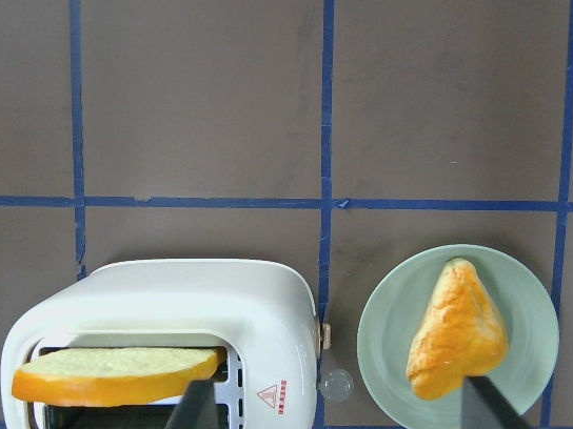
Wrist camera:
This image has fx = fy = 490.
- the spot at (89, 23) distance to camera (mm): 474
- the spot at (565, 419) distance to camera (mm): 505
- the spot at (542, 326) distance to camera (mm): 478
- the spot at (341, 387) distance to camera (mm): 351
- the spot at (183, 416) distance to camera (mm): 125
- the spot at (223, 292) distance to camera (mm): 369
- spatial distance the spot at (542, 326) to the spot at (308, 417) (mm): 277
- the spot at (308, 417) depth estimate (mm): 345
